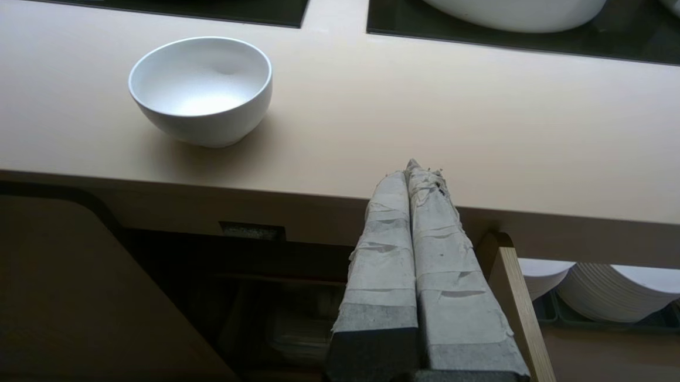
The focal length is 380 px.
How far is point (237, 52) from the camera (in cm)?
35.4
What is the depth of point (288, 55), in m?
0.450
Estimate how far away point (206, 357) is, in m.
0.773
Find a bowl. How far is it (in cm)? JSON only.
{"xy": [199, 81], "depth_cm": 36.3}
